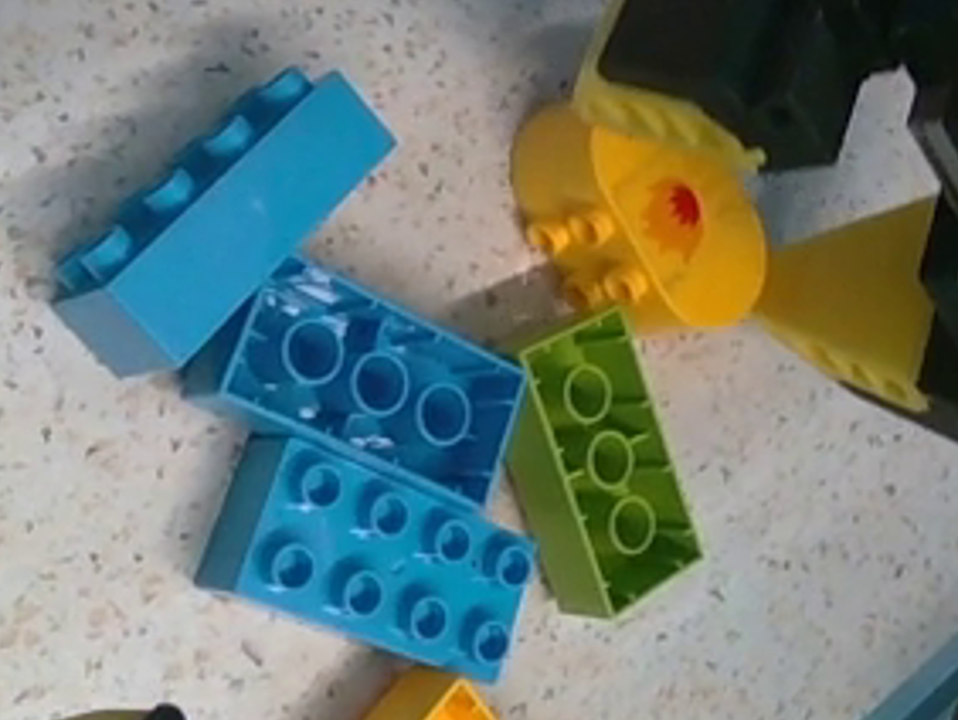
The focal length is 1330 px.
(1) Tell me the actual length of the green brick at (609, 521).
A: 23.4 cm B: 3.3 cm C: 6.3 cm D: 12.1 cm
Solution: C
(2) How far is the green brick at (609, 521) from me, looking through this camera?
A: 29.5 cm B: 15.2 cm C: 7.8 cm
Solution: A
